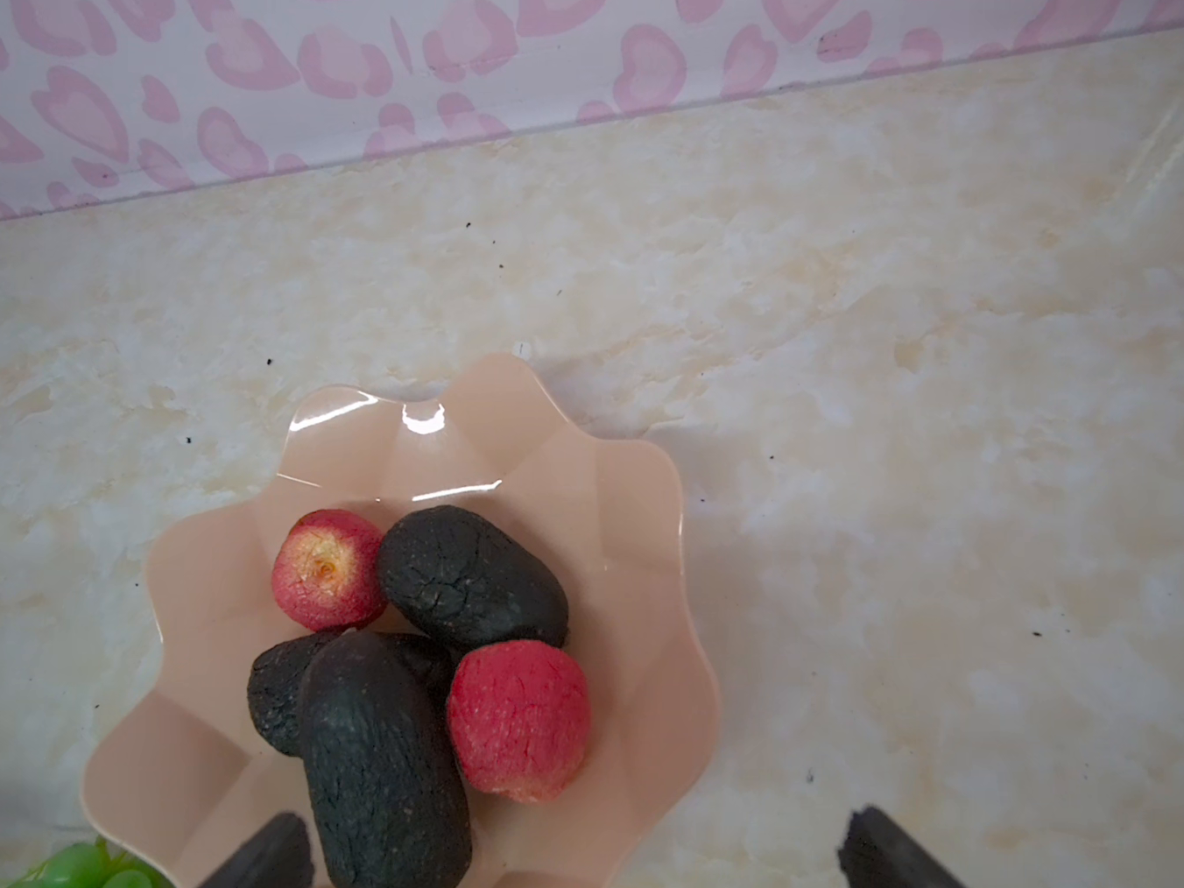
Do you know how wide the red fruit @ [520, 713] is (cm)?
around 5.2 cm
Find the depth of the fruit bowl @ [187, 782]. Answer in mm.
around 240 mm
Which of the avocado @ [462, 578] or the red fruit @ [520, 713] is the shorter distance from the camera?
the red fruit
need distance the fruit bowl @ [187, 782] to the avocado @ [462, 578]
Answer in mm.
around 135 mm
